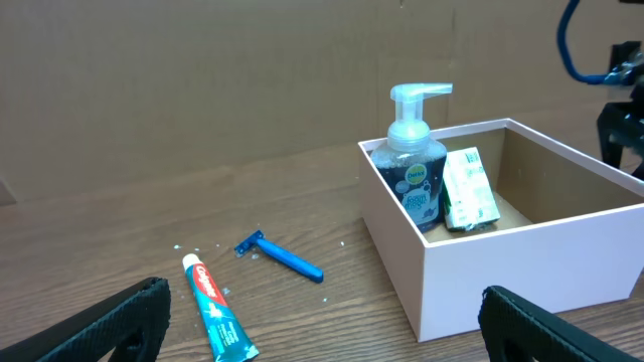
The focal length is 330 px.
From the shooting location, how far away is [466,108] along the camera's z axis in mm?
661

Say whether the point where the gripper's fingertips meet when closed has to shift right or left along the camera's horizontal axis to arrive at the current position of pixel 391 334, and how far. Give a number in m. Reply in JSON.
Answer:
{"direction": "right", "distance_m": 0.058}

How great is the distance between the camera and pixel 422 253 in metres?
0.220

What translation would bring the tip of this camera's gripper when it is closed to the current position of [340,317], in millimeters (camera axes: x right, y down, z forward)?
(16, 88, 198)

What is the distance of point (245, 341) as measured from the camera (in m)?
0.274

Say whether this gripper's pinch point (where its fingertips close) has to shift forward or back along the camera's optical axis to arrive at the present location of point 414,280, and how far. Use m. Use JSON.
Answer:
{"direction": "forward", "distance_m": 0.152}

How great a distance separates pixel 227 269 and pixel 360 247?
15.1 cm

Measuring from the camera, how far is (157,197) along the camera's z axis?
1.748 ft

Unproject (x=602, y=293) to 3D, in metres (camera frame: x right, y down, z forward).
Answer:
(0.233, 0.093, 0.270)

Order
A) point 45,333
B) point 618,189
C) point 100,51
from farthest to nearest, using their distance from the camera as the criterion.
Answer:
point 100,51 > point 618,189 > point 45,333

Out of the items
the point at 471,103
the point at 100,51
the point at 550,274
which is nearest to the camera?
the point at 550,274

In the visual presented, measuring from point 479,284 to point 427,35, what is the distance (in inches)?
19.01

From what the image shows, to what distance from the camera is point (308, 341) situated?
275 millimetres

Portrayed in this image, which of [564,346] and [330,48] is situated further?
[330,48]

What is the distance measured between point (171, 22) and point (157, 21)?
0.020m

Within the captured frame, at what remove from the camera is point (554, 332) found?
0.066 meters

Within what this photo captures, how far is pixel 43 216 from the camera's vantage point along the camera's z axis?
0.518 meters

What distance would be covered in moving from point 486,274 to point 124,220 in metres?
0.481

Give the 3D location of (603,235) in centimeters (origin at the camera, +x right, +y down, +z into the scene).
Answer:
(20.3, 3.9, 23.5)

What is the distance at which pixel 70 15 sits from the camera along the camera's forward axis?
0.459m

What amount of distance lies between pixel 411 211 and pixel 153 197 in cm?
41.4

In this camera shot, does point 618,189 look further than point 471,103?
No

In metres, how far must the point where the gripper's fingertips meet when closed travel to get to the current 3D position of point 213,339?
0.220

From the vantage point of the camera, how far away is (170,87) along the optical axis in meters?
0.531

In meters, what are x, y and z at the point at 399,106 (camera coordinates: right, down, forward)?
(0.074, -0.074, 0.318)

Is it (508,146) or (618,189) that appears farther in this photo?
(508,146)

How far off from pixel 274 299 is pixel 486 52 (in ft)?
1.921
